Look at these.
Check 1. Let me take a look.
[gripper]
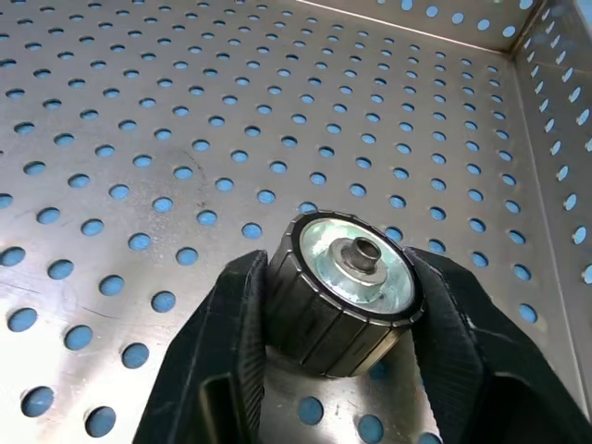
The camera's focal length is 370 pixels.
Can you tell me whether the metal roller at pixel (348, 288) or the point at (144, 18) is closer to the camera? The metal roller at pixel (348, 288).
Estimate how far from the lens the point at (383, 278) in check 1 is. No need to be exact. 84 mm.
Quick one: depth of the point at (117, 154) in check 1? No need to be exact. 139 mm.
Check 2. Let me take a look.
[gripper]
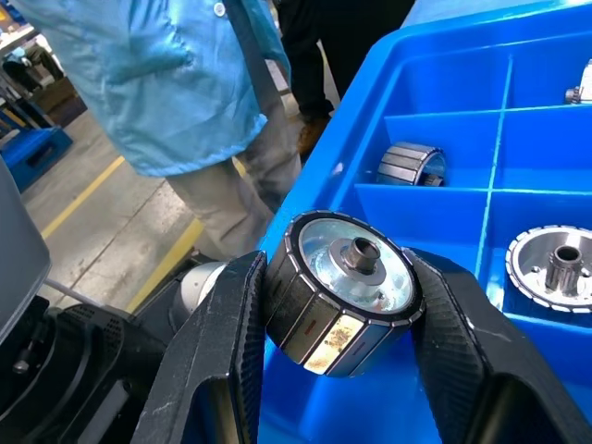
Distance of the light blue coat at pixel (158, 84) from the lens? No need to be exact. 575 mm.
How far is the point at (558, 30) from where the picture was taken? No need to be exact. 169 mm.
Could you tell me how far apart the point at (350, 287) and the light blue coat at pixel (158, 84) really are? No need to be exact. 593 mm.
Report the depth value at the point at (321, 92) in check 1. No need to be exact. 184 mm.
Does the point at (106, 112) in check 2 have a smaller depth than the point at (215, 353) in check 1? No.
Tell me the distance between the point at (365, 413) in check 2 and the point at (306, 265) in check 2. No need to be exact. 79 mm.
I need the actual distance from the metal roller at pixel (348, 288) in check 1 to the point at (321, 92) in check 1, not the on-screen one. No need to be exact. 131 mm.
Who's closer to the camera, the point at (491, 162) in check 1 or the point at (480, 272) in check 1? The point at (480, 272) in check 1.
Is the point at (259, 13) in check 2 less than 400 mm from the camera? No.
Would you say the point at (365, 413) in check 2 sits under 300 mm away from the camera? Yes.
